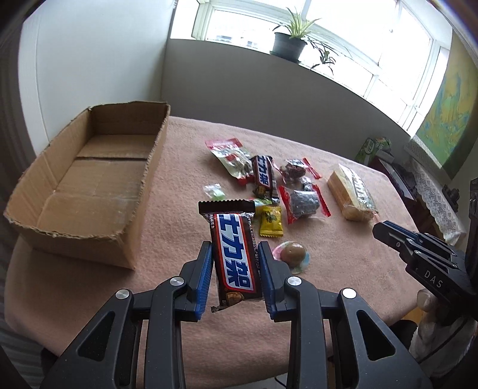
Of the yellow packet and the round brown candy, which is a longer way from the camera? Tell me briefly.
The yellow packet sits farther back.
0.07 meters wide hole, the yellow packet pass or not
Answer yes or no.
Yes.
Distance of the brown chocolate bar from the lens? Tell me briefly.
That's 0.107 meters.
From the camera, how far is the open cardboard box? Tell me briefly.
Its depth is about 0.187 meters.
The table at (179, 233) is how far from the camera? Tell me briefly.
About 0.182 meters.
